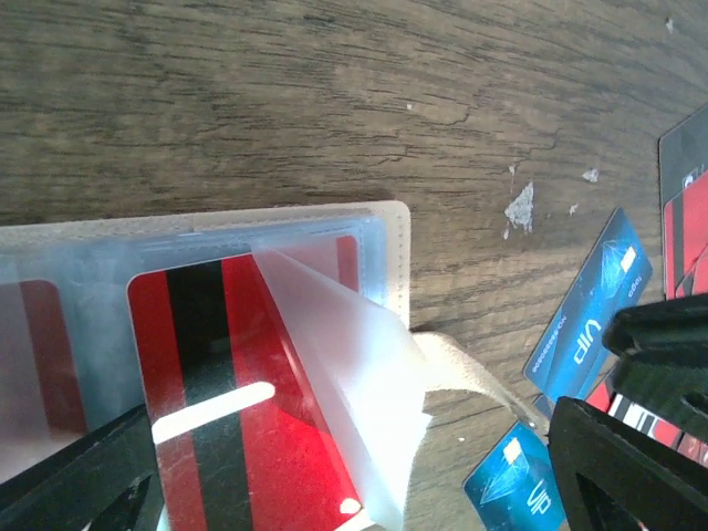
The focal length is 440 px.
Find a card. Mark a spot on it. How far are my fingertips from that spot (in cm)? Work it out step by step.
Where the fingertips would meet: at (361, 427), depth ≈ 9.5 cm
Card: at (569, 356), depth ≈ 18.9 cm
Ahead = object depth − fingertip depth = 18.9 − 9.5 = 9.4 cm
Right of the fingertips ≈ 9.2 cm
Down from the fingertips ≈ 0.4 cm
Total distance = √(ahead² + right² + down²) = √(9.4² + 9.2² + 0.4²) = 13.2 cm
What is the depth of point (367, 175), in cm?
11.8
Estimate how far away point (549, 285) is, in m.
0.171
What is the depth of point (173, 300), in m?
0.085
